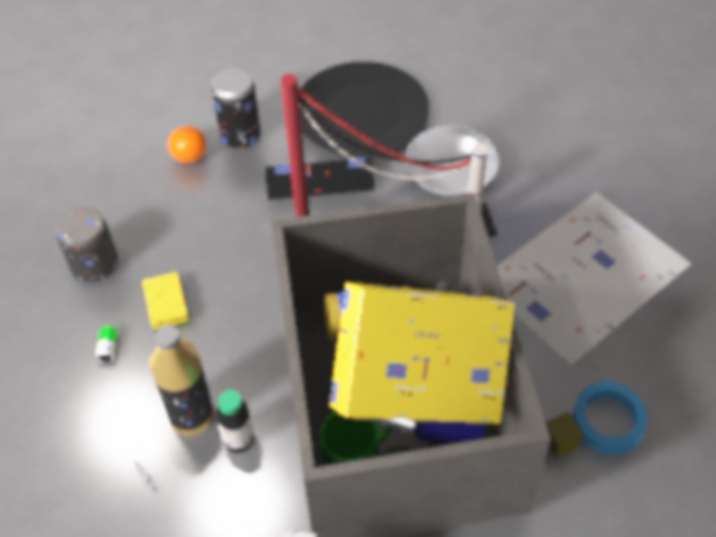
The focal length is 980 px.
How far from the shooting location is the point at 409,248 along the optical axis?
1495 millimetres

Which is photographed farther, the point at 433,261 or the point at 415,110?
the point at 415,110

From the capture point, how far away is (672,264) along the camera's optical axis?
5.317 feet

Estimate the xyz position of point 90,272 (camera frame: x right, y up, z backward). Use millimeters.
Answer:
(-430, -6, -1604)

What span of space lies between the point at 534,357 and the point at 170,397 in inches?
21.67

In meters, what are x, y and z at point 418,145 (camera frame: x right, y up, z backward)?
(0.109, 0.222, -1.760)

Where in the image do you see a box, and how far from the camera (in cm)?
(322, 179), 170.5 cm

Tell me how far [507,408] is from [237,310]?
47.7cm

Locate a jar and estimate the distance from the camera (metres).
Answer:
(235,108), 1.714 metres

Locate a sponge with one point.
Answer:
(166, 301)

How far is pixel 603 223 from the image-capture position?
1676 millimetres

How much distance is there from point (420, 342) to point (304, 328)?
388 mm

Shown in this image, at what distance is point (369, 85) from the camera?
1.891 metres

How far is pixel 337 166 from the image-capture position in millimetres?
1723

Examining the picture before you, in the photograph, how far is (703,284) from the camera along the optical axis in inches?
62.80

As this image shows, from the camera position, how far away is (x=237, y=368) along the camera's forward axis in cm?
152.6

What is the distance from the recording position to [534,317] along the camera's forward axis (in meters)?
1.566

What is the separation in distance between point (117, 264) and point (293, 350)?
1.602ft
